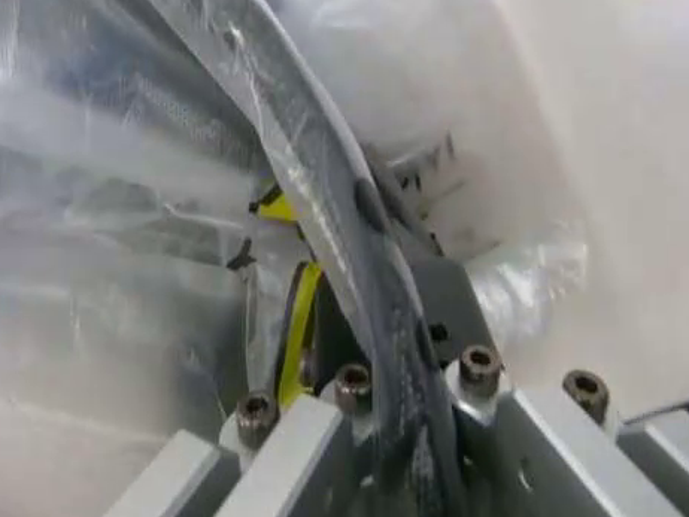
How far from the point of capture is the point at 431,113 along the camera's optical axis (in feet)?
0.887

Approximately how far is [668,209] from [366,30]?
0.250 metres

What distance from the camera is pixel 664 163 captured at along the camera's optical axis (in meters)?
0.335

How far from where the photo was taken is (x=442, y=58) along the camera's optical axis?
0.256 m

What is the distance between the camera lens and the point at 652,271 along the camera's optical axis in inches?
14.69

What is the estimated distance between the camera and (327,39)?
0.260 metres

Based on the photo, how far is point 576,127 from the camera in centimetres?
32.8

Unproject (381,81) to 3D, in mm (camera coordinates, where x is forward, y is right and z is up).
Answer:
(264, 20, 73)

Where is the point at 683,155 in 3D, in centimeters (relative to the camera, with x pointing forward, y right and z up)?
(33.1, 23.2, 5.3)

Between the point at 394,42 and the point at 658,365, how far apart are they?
326 millimetres

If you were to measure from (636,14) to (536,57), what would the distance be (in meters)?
0.059

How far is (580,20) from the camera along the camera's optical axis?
0.981ft

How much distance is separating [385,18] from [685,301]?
304 millimetres

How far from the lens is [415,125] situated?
274 mm

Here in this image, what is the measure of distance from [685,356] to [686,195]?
121 mm

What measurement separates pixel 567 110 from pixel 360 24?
0.159 m

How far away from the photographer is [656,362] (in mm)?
412

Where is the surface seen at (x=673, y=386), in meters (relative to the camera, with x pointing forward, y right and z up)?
(0.422, 0.285, -0.083)
